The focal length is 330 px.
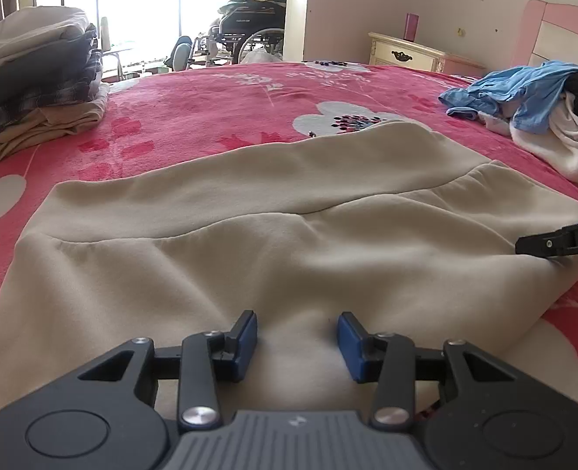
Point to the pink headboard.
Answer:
[564,29]

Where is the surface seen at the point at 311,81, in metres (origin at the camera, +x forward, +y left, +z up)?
(0.632, -0.045, 0.322)

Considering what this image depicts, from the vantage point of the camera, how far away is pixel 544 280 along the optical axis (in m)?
0.17

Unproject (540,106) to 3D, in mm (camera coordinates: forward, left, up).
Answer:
(446, -477, 251)

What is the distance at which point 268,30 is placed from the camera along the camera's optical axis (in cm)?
180.4

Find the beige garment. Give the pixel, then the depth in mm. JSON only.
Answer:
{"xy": [276, 226], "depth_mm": 196}

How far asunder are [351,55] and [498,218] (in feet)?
5.88

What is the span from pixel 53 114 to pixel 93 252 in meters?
0.36

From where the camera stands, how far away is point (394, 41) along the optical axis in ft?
4.66

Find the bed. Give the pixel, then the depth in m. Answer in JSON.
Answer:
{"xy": [215, 95], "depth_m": 0.537}

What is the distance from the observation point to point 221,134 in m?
0.40

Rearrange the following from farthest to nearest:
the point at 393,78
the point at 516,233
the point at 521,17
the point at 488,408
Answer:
1. the point at 521,17
2. the point at 393,78
3. the point at 516,233
4. the point at 488,408

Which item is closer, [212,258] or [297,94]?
[212,258]

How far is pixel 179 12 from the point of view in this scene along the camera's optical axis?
248.7 cm

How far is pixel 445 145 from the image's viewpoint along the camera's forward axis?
0.33m

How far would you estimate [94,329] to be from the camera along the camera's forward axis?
129 millimetres

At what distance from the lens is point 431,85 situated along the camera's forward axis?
79.0 centimetres

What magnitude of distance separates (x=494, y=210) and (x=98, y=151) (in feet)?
1.48

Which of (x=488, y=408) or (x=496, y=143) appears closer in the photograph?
(x=488, y=408)

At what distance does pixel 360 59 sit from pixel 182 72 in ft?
4.61
